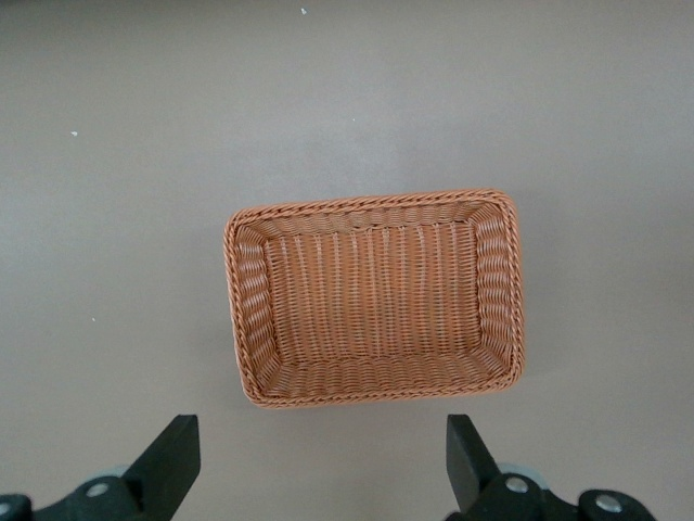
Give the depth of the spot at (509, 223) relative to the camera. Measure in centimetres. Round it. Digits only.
48
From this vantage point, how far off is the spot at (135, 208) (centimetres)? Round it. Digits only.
55
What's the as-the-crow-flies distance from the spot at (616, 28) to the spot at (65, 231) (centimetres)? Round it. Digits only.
75
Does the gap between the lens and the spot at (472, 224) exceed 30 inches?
No.
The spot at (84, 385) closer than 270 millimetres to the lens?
No.
